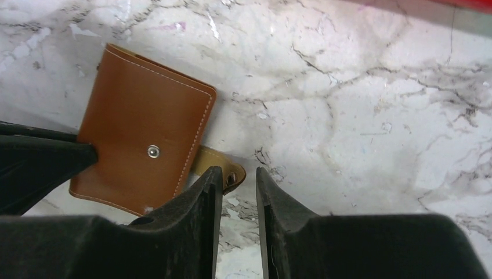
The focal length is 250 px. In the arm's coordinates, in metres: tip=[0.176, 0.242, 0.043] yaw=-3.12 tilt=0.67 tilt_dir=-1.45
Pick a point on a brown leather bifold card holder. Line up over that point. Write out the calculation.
Brown leather bifold card holder: pixel (149, 107)
Where the gripper would land: (243, 159)
Offset right in the picture ≈ -0.055 m
Offset up in the picture ≈ 0.038 m
Picture right, in the arm's axes = (cos(yaw), sin(yaw)) = (cos(-3.12), sin(-3.12)) = (-1.000, -0.022)
Picture up, in the arm's axes = (-sin(yaw), cos(yaw)) = (0.022, -1.000)
Move = offset right × picture right + offset up × picture up = -0.055 × (-1.000, -0.022) + 0.038 × (0.022, -1.000) = (0.056, -0.037) m
Target = tip + move = (0.176, 0.242) + (0.056, -0.037) = (0.232, 0.205) m
Distance to move = √(0.056² + (-0.037)²) = 0.067 m
Lined up before the move (within 0.02 m)? 0.067 ≥ 0.02, so no
